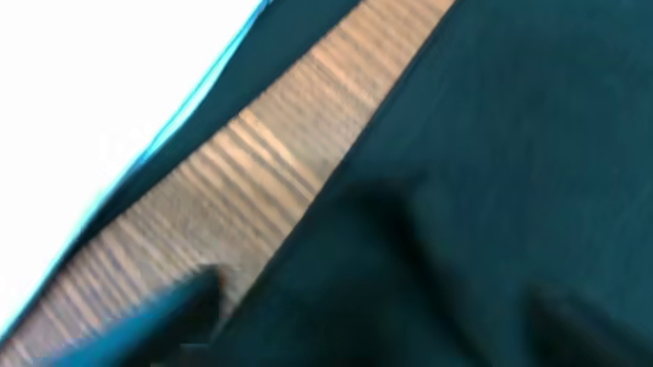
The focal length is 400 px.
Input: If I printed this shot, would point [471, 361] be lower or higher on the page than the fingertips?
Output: Lower.
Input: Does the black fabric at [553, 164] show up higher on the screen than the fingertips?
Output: Yes.
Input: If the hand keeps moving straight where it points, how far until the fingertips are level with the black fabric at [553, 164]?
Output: 0.095 m.
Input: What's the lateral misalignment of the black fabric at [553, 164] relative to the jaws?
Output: 0.084 m to the right.
